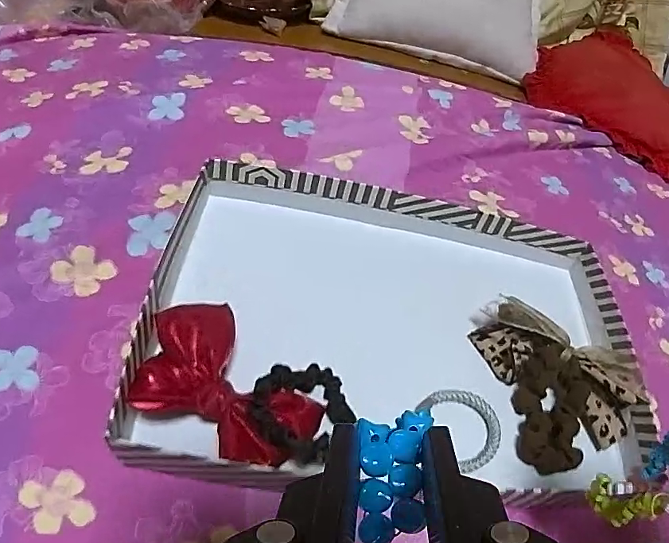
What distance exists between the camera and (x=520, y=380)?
0.992 ft

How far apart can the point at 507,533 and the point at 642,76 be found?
37.47 inches

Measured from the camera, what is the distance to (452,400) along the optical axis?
296 mm

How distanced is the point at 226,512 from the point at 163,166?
0.963 feet

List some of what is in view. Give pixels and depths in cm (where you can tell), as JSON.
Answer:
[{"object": "multicolour bead bracelet", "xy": [657, 471]}, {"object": "striped tray", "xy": [394, 200], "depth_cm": 37.7}, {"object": "blue bead bracelet", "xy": [390, 482]}]

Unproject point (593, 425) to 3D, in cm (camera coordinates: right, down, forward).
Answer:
(17.5, 10.2, 28.7)

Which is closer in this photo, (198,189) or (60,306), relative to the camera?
(60,306)

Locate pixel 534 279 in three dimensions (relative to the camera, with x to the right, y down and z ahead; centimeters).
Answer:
(16.9, 0.4, 39.3)

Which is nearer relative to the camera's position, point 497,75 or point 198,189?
point 198,189

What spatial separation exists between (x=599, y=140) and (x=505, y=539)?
0.72 metres

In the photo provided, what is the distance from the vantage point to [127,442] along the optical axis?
204 mm

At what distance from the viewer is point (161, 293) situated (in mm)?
284

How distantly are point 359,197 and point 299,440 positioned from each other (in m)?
0.20

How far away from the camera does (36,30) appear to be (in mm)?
554

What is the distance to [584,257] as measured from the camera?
1.279ft

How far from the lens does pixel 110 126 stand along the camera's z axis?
0.43m

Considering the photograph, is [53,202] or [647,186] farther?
[647,186]

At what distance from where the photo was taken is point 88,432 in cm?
23.9
